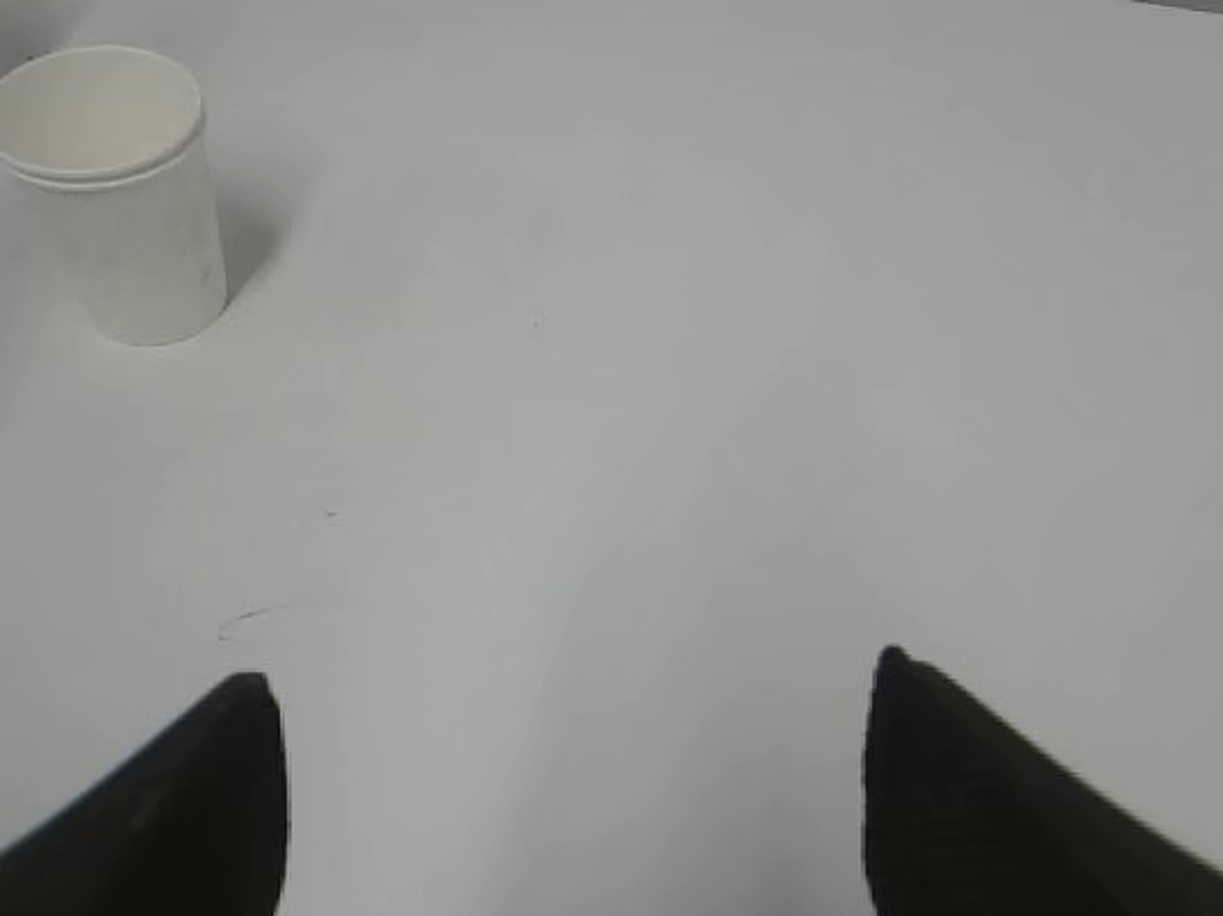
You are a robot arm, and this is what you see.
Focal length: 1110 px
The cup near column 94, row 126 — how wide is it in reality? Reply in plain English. 59 mm or so.
